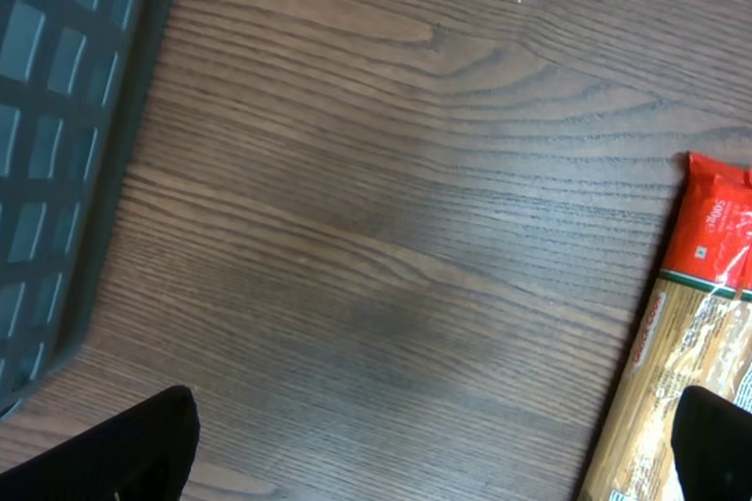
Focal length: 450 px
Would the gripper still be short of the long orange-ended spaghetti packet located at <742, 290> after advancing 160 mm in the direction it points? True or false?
false
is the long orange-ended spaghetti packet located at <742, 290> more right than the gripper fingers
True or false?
true
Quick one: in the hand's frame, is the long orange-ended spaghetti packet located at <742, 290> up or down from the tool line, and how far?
down: 44 mm
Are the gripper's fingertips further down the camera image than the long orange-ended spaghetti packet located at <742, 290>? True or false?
true
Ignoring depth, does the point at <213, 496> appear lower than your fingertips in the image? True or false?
true
